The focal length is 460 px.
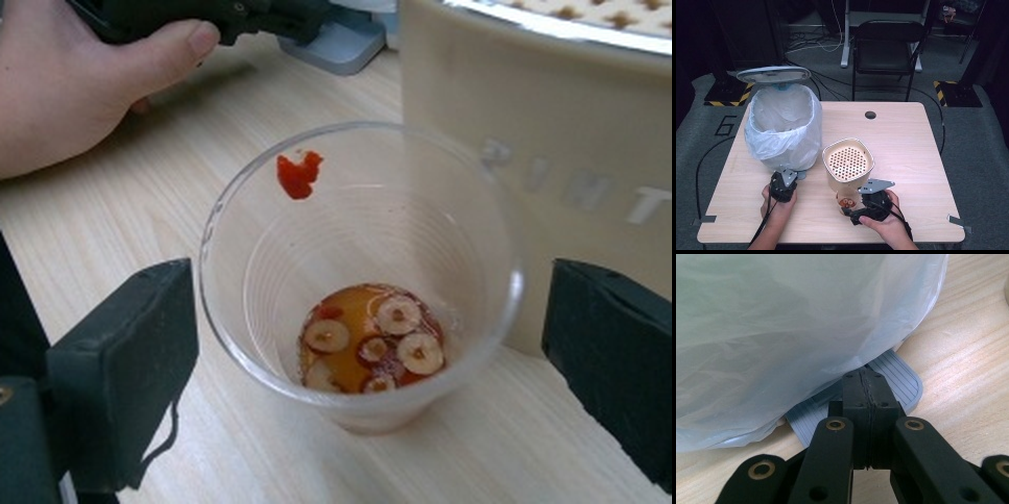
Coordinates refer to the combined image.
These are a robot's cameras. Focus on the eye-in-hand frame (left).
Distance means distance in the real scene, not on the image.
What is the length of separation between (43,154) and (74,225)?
38 millimetres

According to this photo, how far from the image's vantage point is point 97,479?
2.59 inches

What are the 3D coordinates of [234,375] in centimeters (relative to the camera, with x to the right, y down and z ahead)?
(-4.1, 4.9, 18.1)

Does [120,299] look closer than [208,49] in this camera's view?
Yes

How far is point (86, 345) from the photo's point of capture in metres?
0.063

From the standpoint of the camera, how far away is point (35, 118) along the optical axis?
212 mm

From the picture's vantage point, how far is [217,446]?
168 millimetres

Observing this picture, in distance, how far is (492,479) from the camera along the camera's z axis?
155 mm

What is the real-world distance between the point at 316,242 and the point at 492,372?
0.284ft

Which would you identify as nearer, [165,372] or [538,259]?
[165,372]

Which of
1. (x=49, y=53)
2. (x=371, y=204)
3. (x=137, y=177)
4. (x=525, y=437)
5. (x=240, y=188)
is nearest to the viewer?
(x=240, y=188)

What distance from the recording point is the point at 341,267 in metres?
0.162

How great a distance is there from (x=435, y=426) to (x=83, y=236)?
0.623 feet

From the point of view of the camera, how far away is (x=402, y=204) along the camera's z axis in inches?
5.38

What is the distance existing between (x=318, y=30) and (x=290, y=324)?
0.629 feet

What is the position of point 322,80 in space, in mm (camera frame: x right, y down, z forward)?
(-8, -103, 273)

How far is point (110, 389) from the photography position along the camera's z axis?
0.063m

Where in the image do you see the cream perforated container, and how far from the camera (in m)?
(597, 148), 0.091 m
